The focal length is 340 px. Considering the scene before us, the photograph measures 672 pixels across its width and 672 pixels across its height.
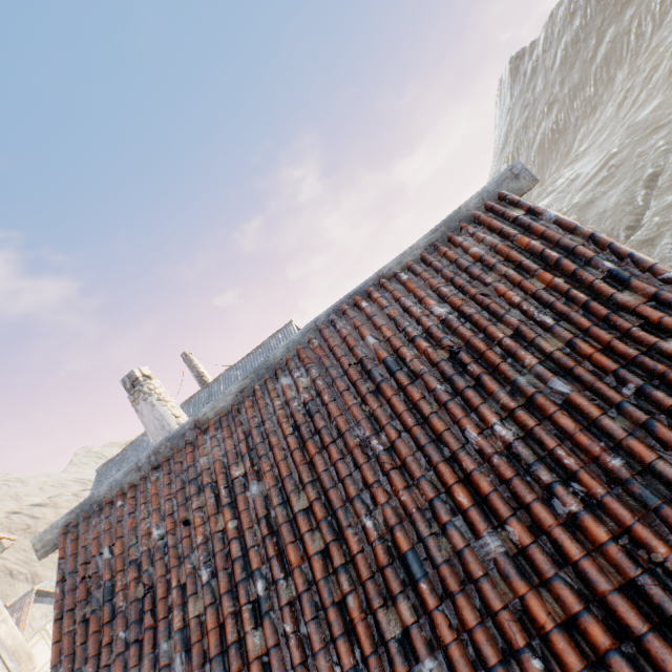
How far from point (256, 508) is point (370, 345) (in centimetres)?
215

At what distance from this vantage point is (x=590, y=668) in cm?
197

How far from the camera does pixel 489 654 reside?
2180mm

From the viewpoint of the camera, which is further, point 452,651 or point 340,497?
point 340,497

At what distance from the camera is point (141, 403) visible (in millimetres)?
7277

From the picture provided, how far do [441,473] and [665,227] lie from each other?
32228mm

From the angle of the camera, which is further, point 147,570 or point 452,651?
point 147,570

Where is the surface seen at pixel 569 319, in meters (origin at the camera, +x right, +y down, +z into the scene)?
(2.15, -0.15, 3.09)

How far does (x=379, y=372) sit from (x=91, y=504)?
14.8 feet

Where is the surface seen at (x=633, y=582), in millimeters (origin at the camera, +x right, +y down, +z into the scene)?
(1826, 1510, 2061)

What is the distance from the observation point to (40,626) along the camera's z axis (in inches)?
1085

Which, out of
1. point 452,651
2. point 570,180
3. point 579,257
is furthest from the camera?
point 570,180

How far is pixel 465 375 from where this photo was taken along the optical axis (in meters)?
3.30

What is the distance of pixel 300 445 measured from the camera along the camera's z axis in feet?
12.3

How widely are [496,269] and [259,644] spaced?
14.0 feet

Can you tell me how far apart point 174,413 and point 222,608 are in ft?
16.3

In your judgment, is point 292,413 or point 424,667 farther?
point 292,413

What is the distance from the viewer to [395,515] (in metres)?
2.92

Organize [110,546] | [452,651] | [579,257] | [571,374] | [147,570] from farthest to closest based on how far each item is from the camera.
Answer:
[110,546] > [147,570] > [579,257] > [571,374] > [452,651]

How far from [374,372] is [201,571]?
275 cm

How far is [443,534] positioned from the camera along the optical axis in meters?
2.69

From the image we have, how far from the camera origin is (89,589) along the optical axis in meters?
4.09

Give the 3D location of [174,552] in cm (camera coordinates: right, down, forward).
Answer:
(-181, 244, 377)
